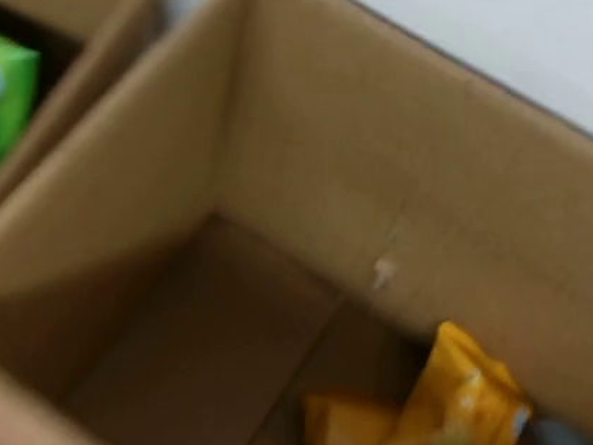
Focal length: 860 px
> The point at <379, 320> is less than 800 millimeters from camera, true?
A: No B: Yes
B
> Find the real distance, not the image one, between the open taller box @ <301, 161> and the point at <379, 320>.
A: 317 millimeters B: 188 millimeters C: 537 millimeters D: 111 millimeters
D
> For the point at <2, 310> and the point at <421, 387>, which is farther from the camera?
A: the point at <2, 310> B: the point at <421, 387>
B
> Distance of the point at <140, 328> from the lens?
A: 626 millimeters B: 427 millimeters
B
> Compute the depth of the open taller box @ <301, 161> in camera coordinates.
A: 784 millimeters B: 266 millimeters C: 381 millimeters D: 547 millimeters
C
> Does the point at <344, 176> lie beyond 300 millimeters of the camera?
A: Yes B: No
A
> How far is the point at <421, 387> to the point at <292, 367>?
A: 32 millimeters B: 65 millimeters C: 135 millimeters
B
